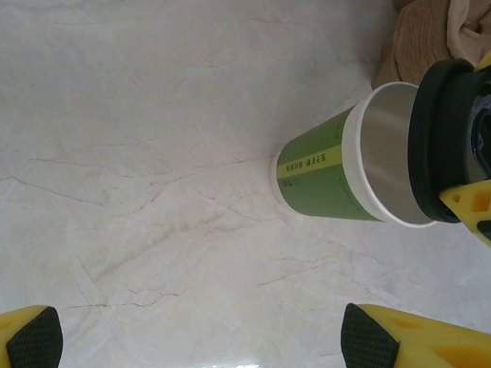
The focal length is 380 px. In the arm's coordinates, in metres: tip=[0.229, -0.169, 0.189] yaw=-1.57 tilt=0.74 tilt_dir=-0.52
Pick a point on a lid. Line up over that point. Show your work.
Lid: pixel (456, 135)
Where the gripper would land: (93, 277)
Offset right in the picture ~ 0.139 m
Offset up in the picture ~ 0.069 m
Picture right, in the arm's axes = (cos(yaw), sin(yaw)) = (cos(-1.57), sin(-1.57)) = (0.001, -1.000)
Picture up, in the arm's axes = (-sin(yaw), cos(yaw)) = (1.000, 0.001)
Move = offset right * picture right + offset up * picture up = 0.139 * (0.001, -1.000) + 0.069 * (1.000, 0.001) = (0.069, -0.139) m
Target = tip + move = (0.229, -0.169) + (0.069, -0.139) = (0.298, -0.308) m
Length of the move = sqrt(0.069**2 + (-0.139)**2) = 0.155 m
Lined up before moving (within 0.02 m)? 0.155 >= 0.02, so no
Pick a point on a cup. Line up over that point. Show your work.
Cup: pixel (317, 178)
Where the gripper would land: (93, 277)
Offset right in the picture ~ 0.132 m
Offset up in the picture ~ 0.064 m
Picture right, in the arm's axes = (cos(yaw), sin(yaw)) = (cos(-1.57), sin(-1.57)) = (0.001, -1.000)
Picture up, in the arm's axes = (-sin(yaw), cos(yaw)) = (1.000, 0.001)
Move = offset right * picture right + offset up * picture up = 0.132 * (0.001, -1.000) + 0.064 * (1.000, 0.001) = (0.064, -0.132) m
Target = tip + move = (0.229, -0.169) + (0.064, -0.132) = (0.293, -0.301) m
Length of the move = sqrt(0.064**2 + (-0.132)**2) = 0.147 m
Lined up before moving (within 0.02 m)? 0.147 >= 0.02, so no
